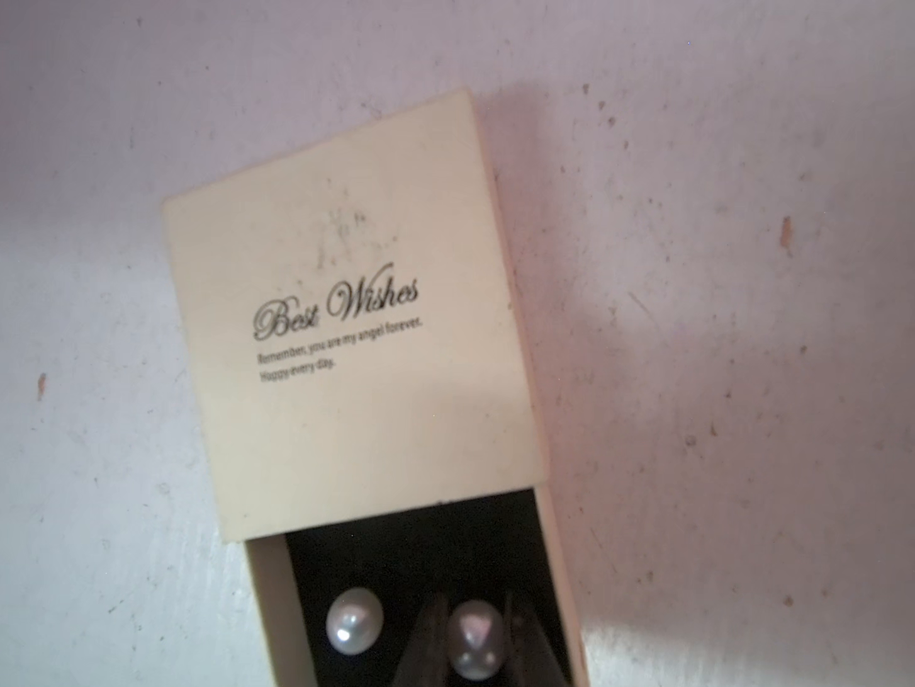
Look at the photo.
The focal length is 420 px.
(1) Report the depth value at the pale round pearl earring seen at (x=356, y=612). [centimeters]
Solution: 10.6 cm
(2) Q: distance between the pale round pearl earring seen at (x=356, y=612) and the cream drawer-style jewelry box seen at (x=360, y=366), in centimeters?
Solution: 5.8 cm
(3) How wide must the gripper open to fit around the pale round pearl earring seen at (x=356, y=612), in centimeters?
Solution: 1.4 cm
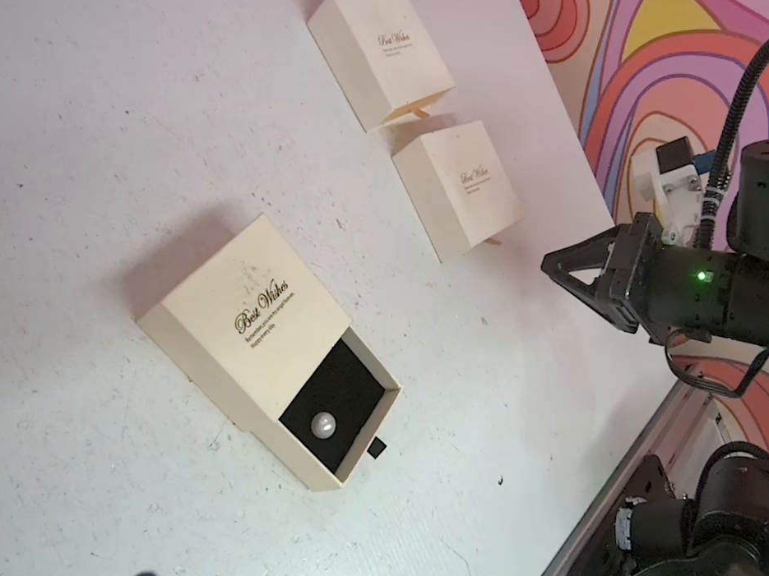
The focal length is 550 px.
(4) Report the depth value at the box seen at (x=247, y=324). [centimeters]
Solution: 28.6 cm
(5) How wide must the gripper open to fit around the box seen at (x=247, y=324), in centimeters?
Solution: 8.3 cm
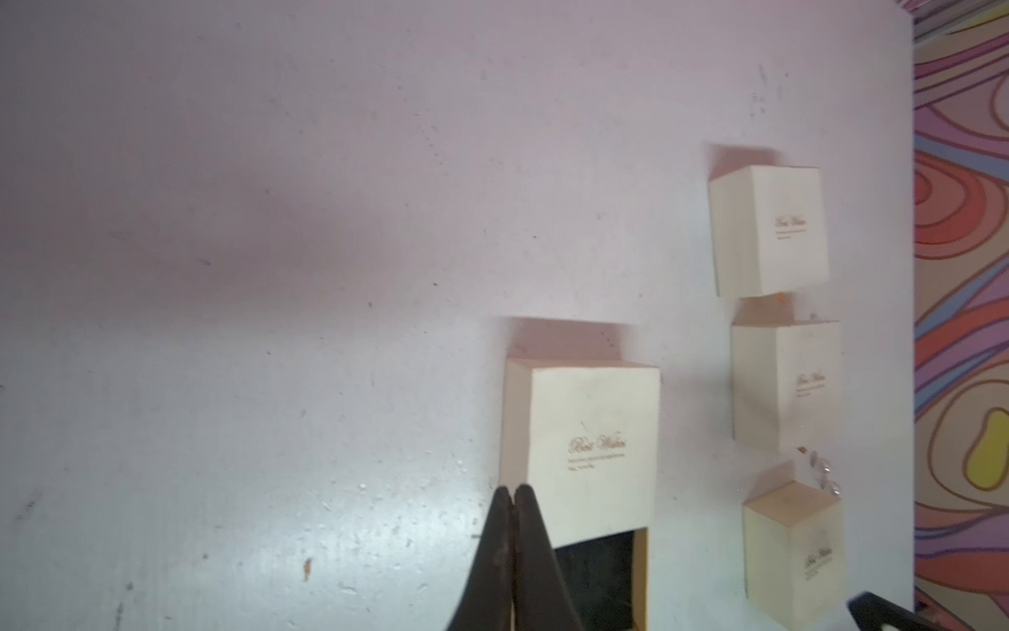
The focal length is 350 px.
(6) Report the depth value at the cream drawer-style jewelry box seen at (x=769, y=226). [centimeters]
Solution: 26.3 cm
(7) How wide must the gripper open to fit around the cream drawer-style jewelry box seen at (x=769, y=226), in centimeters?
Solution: 9.5 cm
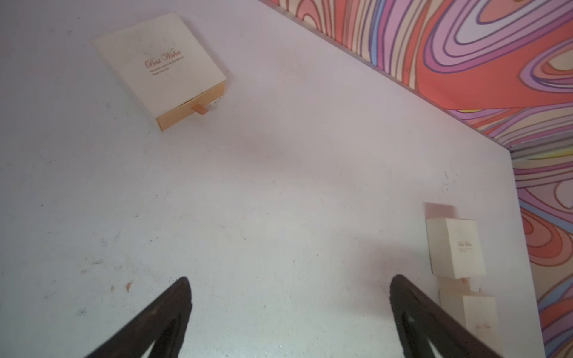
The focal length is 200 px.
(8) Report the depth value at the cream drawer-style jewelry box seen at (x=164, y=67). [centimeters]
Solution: 21.1 cm
